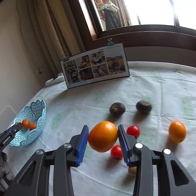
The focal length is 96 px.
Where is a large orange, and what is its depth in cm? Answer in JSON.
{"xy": [102, 136], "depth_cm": 10.4}
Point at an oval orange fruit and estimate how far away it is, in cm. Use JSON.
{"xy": [177, 131], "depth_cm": 12.5}
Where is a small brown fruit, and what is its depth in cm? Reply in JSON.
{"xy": [131, 170], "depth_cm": 11.5}
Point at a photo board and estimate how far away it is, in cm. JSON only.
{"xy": [95, 69], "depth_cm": 38.3}
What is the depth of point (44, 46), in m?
0.699
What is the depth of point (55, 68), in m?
0.858
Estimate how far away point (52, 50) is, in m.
0.727
